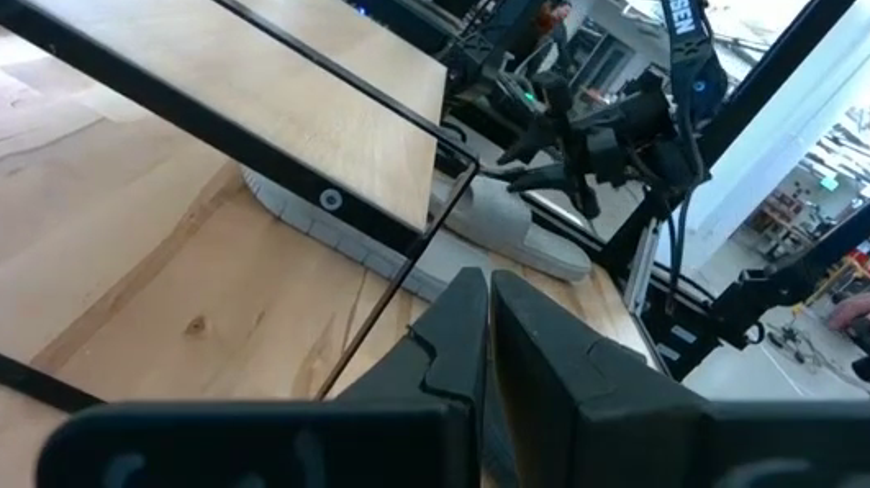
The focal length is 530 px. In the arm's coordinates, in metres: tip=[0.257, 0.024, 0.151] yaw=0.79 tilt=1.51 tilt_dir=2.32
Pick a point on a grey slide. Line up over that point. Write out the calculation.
Grey slide: pixel (489, 218)
Spot straight below the gripper: below the image
Gap right in the image ≈ 0.118 m
Gap up in the image ≈ 0.363 m
Image right, in the arm's axes = (cos(yaw), sin(yaw)) = (cos(0.79), sin(0.79)) = (0.704, 0.710)
Image up, in the arm's axes = (-sin(yaw), cos(yaw)) = (-0.710, 0.704)
Move = gap right × image right + gap up × image up = 0.118 × (0.704, 0.710) + 0.363 × (-0.710, 0.704) = (-0.175, 0.339) m
New position = tip + move = (0.257, 0.024) + (-0.175, 0.339) = (0.082, 0.363) m
Distance to move = √((-0.175)² + 0.339²) = 0.382 m
Lined up to begin with (within 0.02 m)? 0.382 ≥ 0.02, so no
